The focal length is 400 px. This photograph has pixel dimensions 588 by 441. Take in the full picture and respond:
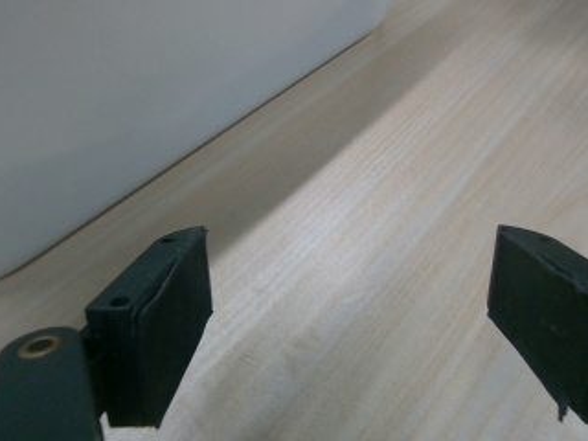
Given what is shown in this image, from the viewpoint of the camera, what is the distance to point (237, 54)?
14.3 centimetres

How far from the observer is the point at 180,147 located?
156mm

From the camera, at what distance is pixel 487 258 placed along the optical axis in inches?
6.01

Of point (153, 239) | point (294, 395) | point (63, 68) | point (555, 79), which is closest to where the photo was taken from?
point (63, 68)

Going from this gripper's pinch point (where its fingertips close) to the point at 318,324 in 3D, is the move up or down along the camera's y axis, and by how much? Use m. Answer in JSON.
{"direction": "down", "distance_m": 0.028}

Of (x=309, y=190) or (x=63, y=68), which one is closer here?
(x=63, y=68)

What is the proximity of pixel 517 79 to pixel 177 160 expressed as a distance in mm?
190

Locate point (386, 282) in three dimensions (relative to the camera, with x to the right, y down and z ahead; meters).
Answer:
(0.034, 0.023, 0.145)

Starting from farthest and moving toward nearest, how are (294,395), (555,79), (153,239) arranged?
(555,79), (153,239), (294,395)

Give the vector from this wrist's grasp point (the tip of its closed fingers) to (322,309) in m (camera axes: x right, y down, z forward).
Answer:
(-0.007, 0.023, 0.025)

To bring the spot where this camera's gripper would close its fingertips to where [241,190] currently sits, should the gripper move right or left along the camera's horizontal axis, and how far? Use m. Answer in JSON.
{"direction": "left", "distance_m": 0.038}

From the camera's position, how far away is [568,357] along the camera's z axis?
6.7 cm

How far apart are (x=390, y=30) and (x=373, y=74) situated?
4.6cm

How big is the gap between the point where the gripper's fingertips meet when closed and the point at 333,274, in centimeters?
3.5

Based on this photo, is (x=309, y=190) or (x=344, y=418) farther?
(x=309, y=190)

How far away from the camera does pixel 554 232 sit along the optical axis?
16.1 cm

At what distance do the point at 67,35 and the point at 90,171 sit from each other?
45 mm

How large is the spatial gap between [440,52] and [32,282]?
0.227 meters

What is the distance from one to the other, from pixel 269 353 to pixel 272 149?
8.7 centimetres

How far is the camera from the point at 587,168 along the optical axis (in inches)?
7.21

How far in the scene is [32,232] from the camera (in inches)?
5.11

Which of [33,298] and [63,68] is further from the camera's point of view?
[33,298]

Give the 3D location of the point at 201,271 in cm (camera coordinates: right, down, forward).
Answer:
(-2.1, 1.1, 9.1)

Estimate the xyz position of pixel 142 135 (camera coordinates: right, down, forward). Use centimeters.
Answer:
(-5.0, -2.8, 13.5)

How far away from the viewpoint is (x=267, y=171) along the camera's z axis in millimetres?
169

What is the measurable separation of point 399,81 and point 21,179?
17.3 cm

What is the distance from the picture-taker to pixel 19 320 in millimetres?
131
